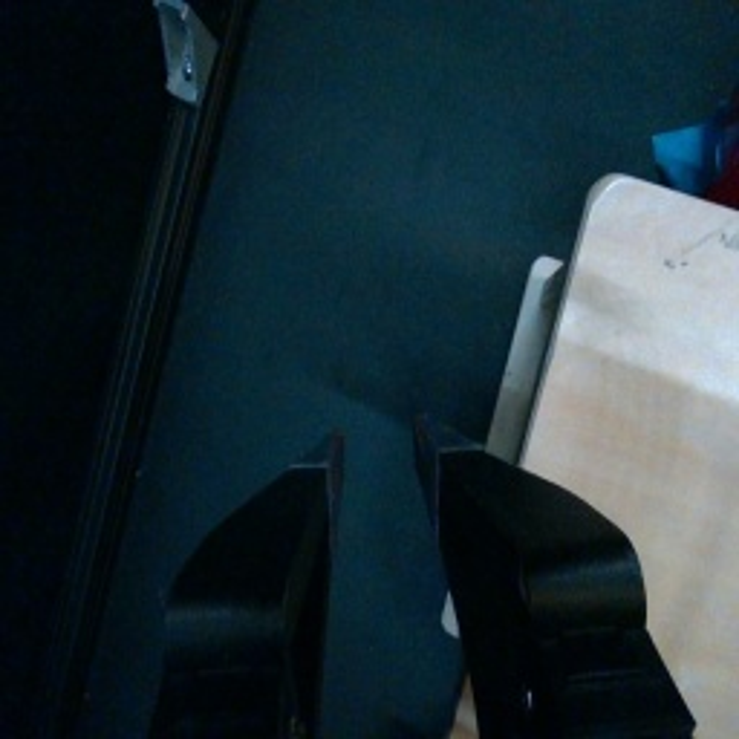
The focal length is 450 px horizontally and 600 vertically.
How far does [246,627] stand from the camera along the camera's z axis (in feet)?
0.226

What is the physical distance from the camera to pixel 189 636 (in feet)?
0.225

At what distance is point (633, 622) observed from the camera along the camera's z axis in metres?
0.072

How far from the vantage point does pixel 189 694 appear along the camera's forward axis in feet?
0.221

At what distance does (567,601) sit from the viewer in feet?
0.233

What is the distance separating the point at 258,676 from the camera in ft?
0.226

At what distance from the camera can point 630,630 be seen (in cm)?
7.2

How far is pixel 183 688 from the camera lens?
6.8 centimetres

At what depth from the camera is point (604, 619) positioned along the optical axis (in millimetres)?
72
